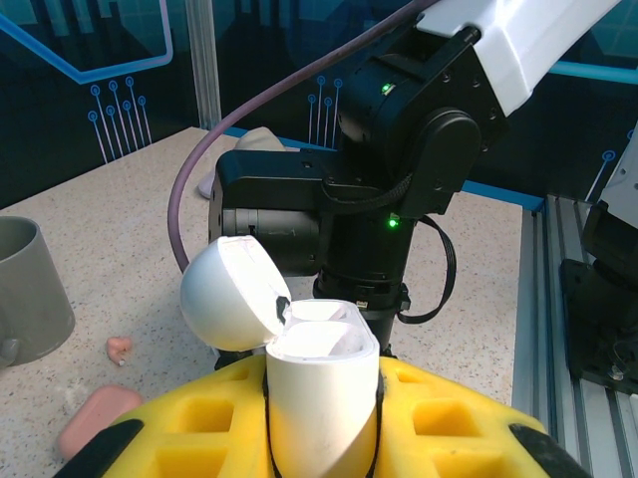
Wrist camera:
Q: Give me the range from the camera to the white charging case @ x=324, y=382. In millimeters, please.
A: Roughly 63 mm
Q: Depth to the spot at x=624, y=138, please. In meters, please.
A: Roughly 0.602 m
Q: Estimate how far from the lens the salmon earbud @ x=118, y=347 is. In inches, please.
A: Roughly 14.3 in
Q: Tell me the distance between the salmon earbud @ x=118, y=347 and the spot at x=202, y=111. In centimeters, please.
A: Roughly 66.3 cm
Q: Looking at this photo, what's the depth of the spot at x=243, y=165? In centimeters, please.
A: Roughly 19.8 cm
